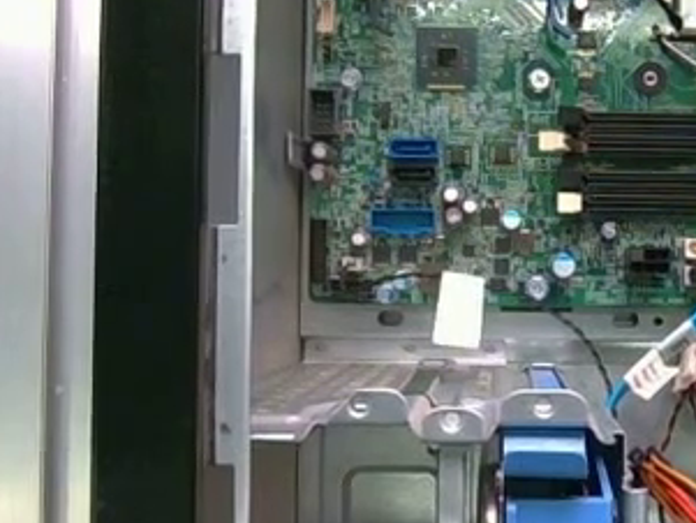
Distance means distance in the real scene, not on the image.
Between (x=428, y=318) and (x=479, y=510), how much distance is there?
0.144 metres

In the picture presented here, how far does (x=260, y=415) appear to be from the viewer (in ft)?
0.636

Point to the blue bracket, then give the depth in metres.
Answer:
[551,473], 0.173 metres

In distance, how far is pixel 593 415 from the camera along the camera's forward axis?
7.12 inches

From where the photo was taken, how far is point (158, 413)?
0.173 meters

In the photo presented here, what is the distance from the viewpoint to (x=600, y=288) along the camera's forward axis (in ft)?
1.025

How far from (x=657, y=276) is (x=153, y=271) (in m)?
0.195

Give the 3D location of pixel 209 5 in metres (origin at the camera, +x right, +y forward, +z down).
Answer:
(-0.025, 0.175, -0.047)

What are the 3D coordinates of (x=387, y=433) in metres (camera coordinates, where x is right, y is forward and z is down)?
(0.015, 0.340, 0.063)

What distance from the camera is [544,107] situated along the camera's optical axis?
0.316m

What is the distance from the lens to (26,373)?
14.41 inches

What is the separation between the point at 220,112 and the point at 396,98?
0.156m

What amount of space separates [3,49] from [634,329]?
25.8 cm

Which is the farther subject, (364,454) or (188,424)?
(364,454)

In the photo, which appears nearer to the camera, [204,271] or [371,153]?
[204,271]

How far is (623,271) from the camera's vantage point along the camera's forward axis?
0.310 meters

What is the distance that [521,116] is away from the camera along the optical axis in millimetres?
317

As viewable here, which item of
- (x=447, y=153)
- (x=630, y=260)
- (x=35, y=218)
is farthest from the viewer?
(x=35, y=218)
